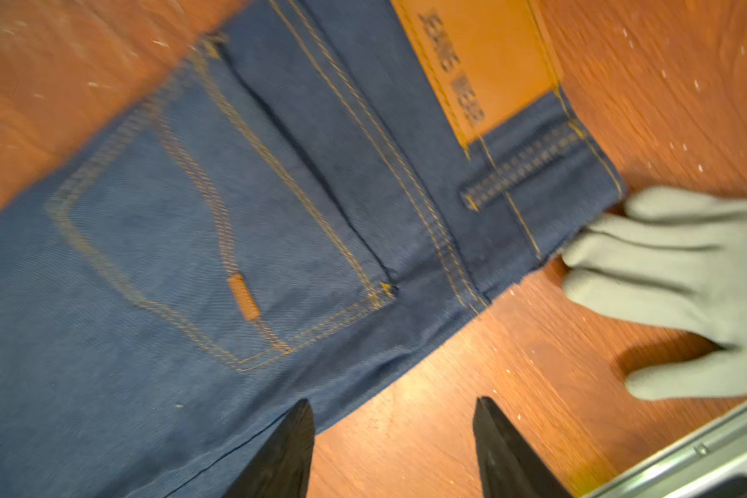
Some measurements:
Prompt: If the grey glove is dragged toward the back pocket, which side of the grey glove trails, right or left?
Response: right

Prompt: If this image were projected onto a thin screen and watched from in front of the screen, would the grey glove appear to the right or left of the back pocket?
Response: right

